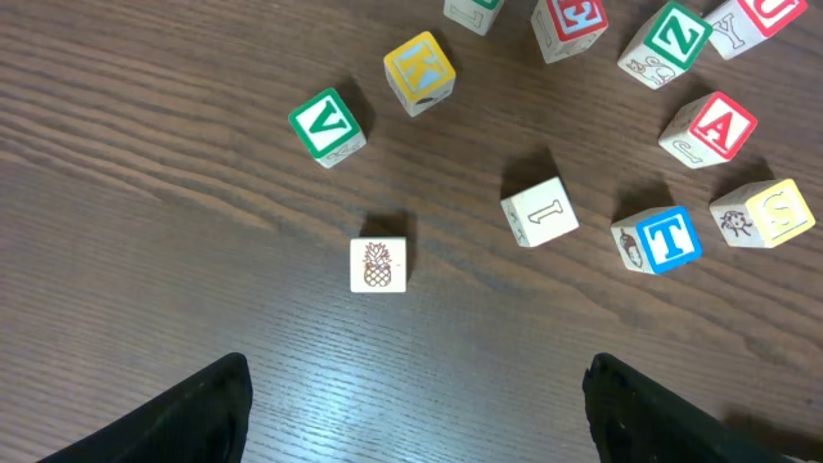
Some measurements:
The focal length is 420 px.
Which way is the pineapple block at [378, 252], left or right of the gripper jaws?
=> Left
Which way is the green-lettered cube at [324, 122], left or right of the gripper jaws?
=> Left
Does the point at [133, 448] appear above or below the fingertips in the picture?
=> Below
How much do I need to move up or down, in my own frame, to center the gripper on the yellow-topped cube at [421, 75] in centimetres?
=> Up 4.9 centimeters
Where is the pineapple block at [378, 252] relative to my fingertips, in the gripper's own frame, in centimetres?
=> Left 1.9 centimeters, then down 3.8 centimeters, then forward 12.9 centimeters
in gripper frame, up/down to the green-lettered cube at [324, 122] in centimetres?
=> Up 2.6 centimeters
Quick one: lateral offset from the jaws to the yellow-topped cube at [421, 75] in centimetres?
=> Right 0.4 centimeters
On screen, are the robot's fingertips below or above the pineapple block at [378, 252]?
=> Below
